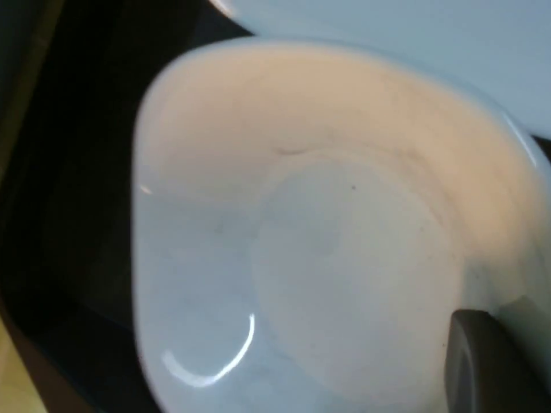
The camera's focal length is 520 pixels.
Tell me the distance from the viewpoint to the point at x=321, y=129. 12.4 centimeters.
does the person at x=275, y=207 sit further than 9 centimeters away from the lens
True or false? Not visible.
